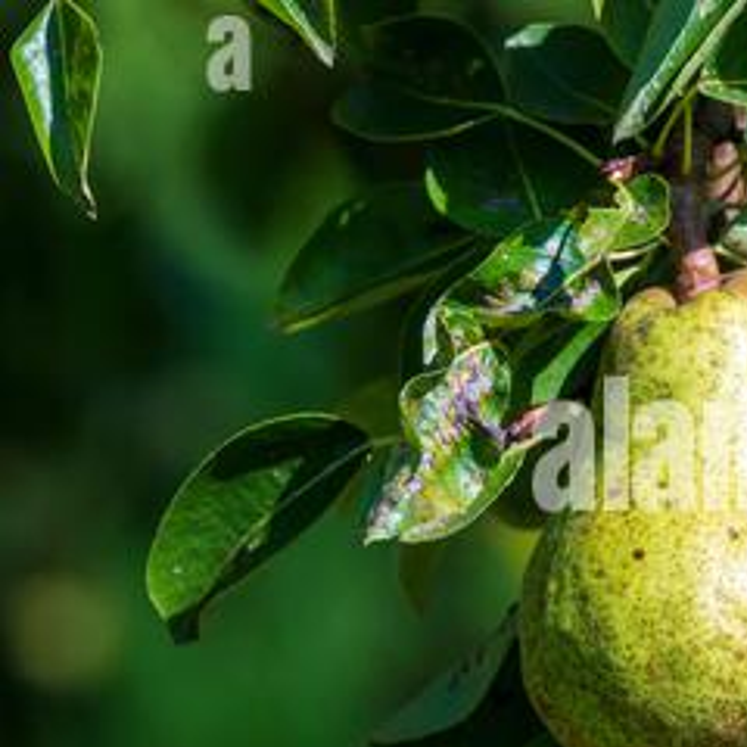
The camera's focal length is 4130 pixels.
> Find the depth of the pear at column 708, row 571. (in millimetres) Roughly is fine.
812 mm
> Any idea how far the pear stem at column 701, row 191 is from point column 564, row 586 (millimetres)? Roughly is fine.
94 mm
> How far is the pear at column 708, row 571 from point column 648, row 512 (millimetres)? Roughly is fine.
21 mm
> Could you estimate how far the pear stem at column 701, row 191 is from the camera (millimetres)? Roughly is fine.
862 mm
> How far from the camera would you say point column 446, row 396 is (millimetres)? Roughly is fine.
808 mm
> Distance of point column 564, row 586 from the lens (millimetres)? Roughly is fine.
825 mm
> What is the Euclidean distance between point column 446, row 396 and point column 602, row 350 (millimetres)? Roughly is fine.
58 mm
